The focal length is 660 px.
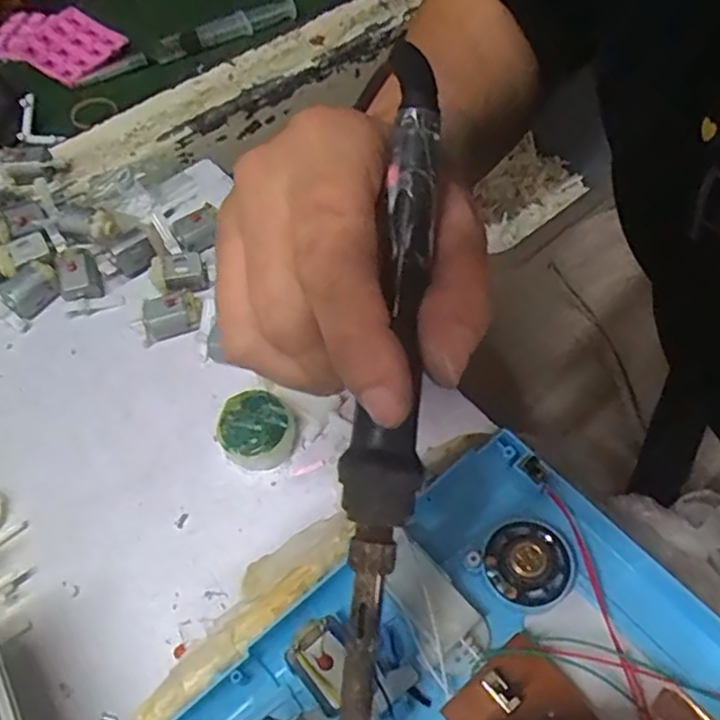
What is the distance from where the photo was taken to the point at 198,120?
0.409m

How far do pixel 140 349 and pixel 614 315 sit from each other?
10.15 inches

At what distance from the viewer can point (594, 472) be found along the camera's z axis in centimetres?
35.7

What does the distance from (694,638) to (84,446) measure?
25.6 centimetres

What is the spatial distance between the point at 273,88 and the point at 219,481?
265mm

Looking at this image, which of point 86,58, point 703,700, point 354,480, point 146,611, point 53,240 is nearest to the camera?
point 354,480

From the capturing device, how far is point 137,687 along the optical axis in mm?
248

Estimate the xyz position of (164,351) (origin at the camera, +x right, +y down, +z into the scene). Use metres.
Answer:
(-0.099, -0.004, 0.333)

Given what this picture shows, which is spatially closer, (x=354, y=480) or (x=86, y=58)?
(x=354, y=480)

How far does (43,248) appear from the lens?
0.355 m

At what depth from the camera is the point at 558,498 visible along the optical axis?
9.27 inches

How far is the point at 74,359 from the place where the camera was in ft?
1.083

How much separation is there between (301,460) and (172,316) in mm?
99

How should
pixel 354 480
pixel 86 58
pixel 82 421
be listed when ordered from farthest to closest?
pixel 86 58, pixel 82 421, pixel 354 480

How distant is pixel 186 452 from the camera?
300 mm

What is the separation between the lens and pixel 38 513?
28.7 cm

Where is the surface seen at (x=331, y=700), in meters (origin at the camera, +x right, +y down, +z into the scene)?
(-0.009, 0.103, 0.200)

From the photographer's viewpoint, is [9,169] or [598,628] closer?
[598,628]

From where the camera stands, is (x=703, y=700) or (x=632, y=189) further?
(x=632, y=189)

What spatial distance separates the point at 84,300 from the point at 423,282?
225 millimetres

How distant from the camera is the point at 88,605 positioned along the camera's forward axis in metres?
0.266

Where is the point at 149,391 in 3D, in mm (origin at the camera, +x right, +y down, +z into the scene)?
(-102, 16, 320)

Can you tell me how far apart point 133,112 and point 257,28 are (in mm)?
125
